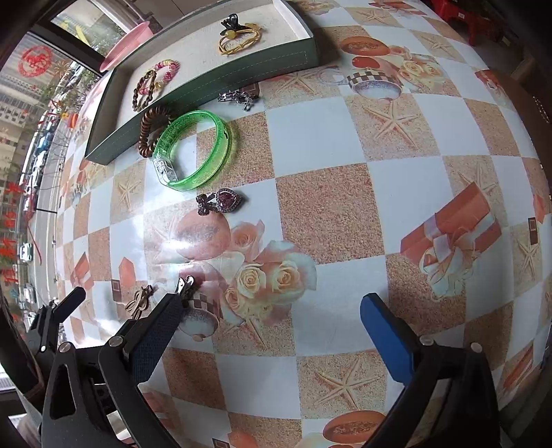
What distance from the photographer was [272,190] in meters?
0.148

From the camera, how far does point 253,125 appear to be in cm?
15.6

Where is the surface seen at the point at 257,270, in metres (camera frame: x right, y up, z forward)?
(-0.009, -0.024, 0.145)

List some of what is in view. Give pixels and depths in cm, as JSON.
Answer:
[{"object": "heart brooch", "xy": [223, 201], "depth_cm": 14.8}]

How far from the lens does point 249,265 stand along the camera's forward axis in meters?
0.147

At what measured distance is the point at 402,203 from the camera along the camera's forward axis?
0.122 m

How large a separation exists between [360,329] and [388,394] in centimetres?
6.6

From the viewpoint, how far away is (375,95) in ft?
0.431

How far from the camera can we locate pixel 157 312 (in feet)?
0.299

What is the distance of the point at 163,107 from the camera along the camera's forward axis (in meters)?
0.153

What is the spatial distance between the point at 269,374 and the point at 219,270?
0.291 ft

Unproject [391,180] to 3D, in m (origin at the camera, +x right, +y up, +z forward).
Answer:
(0.083, 0.038, 0.125)

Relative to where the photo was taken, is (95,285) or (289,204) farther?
(95,285)

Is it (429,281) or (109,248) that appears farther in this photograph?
(109,248)

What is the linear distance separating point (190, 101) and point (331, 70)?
0.134 metres

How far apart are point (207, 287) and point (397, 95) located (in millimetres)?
224

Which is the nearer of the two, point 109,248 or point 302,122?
point 302,122

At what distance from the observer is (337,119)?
0.138 meters
